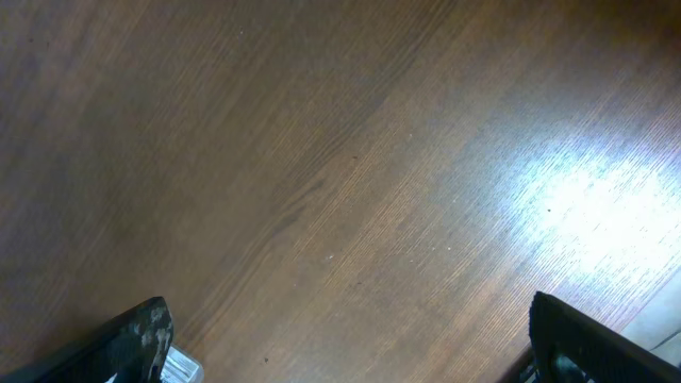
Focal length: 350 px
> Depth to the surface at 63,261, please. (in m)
That's 0.425 metres.
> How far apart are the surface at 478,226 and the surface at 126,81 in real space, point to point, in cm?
approx 44.0 centimetres
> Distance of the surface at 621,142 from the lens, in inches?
14.8 inches from the camera.
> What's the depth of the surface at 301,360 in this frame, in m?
Looks like 0.421 metres.
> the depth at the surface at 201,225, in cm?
It's roughly 41.0 centimetres from the lens.
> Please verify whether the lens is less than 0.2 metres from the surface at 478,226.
No
